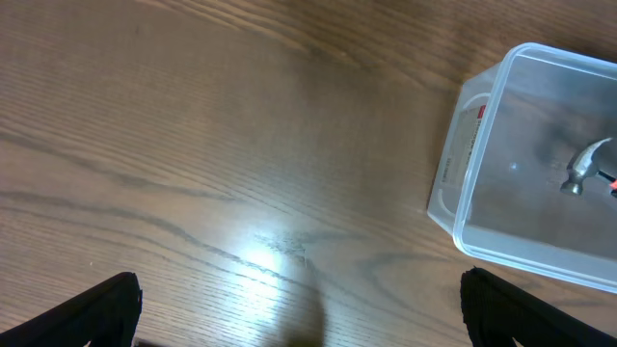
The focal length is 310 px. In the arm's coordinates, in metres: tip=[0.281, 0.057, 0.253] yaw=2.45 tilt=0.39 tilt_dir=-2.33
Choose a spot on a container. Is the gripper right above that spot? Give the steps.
Container: at (536, 109)
Where the gripper would land: (303, 188)
Error right in the image ≈ 0.265 m
Error up in the image ≈ 0.094 m
Image right, in the arm's axes = (cos(yaw), sin(yaw)) = (cos(2.45), sin(2.45)) = (-0.770, 0.638)
Image up, in the arm's axes = (-sin(yaw), cos(yaw)) = (-0.638, -0.770)
Move = error right × image right + error up × image up = 0.265 × (-0.770, 0.638) + 0.094 × (-0.638, -0.770) = (-0.264, 0.097) m
Goal = tip + move = (0.281, 0.057) + (-0.264, 0.097) = (0.017, 0.154) m
Length of the move = √((-0.264)² + 0.097²) = 0.281 m
Lined up (within 0.02 m)? 0.281 ≥ 0.02, so no
